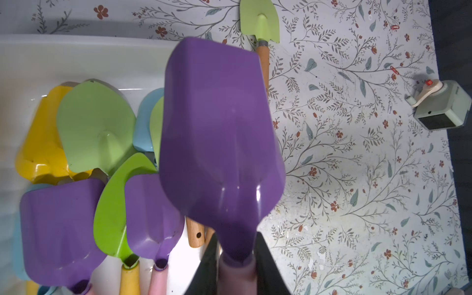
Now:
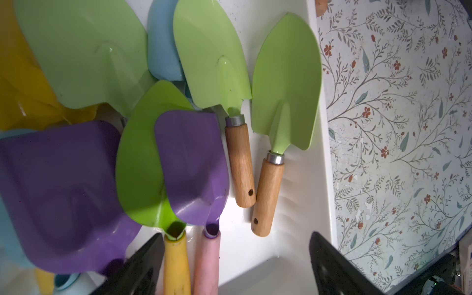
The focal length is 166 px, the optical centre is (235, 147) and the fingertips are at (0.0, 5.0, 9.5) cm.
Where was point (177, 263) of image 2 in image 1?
[129, 288]
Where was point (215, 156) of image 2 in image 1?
[168, 205]
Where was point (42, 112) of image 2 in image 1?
[58, 173]
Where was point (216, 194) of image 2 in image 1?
[166, 235]
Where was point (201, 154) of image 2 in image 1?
[156, 205]
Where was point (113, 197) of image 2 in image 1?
[90, 232]
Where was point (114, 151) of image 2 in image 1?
[96, 201]
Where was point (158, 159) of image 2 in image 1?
[125, 207]
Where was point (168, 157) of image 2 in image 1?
[131, 206]
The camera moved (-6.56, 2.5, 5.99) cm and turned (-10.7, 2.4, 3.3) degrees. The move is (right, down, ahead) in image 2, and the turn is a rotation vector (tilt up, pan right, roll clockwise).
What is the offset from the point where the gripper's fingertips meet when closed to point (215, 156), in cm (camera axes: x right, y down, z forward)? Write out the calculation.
Match in image 1: (168, 205)
Lens distortion: small
With the camera's turn undone = (168, 205) rotated by (10.7, -2.4, -3.3) degrees = (166, 176)
Disparity in x = 166 - 215 = -49 px
Pixels from centre = 166 - 235 = -69 px
Depth = (focal length * move right - pixels from centre * move ahead) / disparity = (166 * (-6.56) - (-69) * 5.99) / (-49) = (-1088.96 - (-413.31)) / (-49) = -675.65 / (-49) = 13.8 cm
Right of the camera = (x - centre x) * depth / focal length = (215 - 235) * 13.8 / 166 = -1.7 cm
Down from the camera = (y - centre y) * depth / focal length = (156 - 147) * 13.8 / 166 = 0.7 cm
Offset = (right, down, depth) - fingertips = (-1.7, 0.7, 13.8) - (0.0, 5.0, 9.5) = (-1.7, -4.3, 4.3) cm
If I closed now, would that point be between the fingertips? no
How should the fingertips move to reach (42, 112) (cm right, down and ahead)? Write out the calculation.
Match in image 1: (58, 173)
Lens distortion: small, but non-square pixels can throw off triangulation
Depth by eye ≈ 10.3 cm
Right of the camera ≈ -12.1 cm
Down from the camera ≈ -2.0 cm
Offset = (right, down, depth) - fingertips = (-12.1, -2.0, 10.3) - (0.0, 5.0, 9.5) = (-12.1, -7.0, 0.8) cm
If I closed now, would that point be between the fingertips? no
